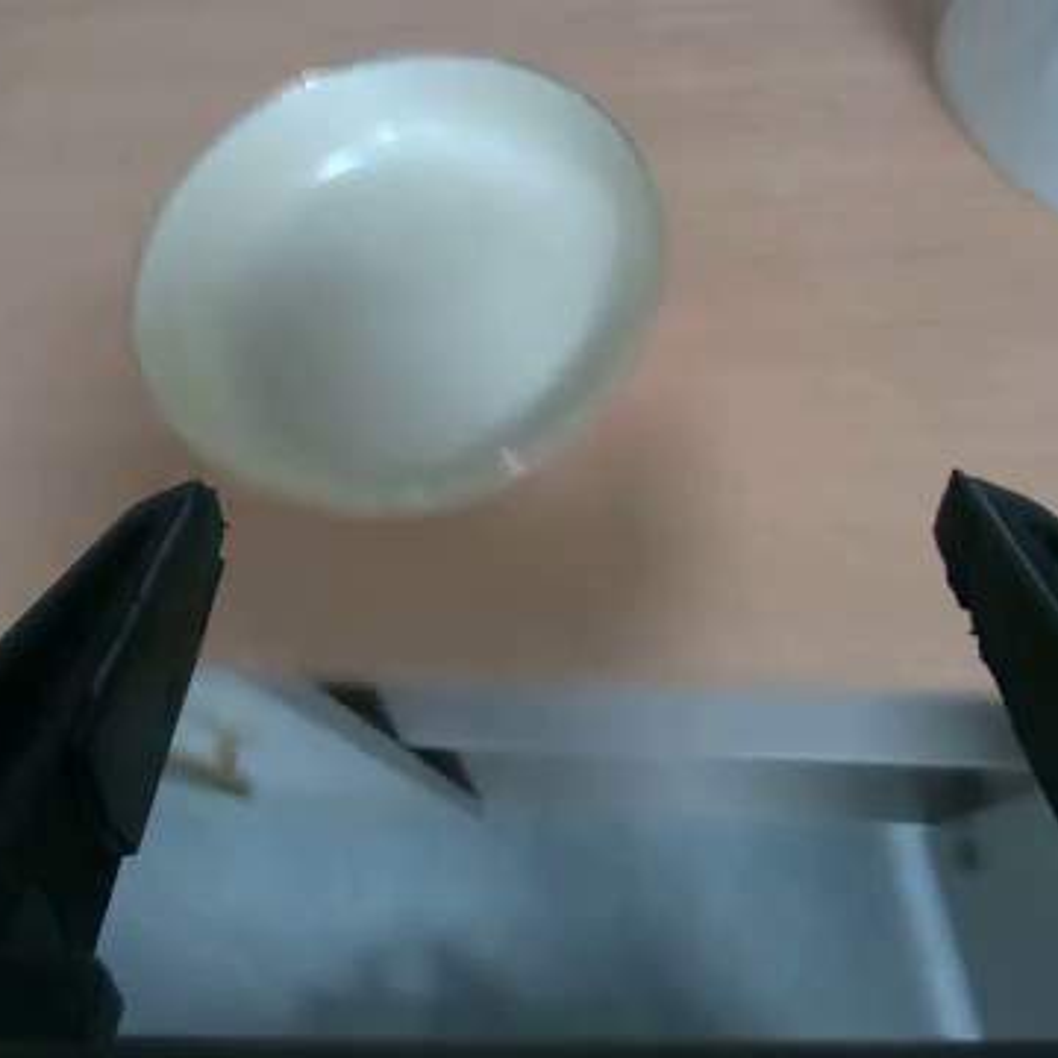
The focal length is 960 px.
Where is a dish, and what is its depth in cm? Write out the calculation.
Pixel: (401, 280)
Edge pixels: (136, 285), (659, 285)
Apparent size = 659 − 136 = 523 px
Physical size ≈ 14.3 cm
Distance = focal length × physical size / apparent size = 960 × 14.3 / 523 = 26.2 cm
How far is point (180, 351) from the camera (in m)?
0.260
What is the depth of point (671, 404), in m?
0.251
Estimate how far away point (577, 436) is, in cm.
23.4
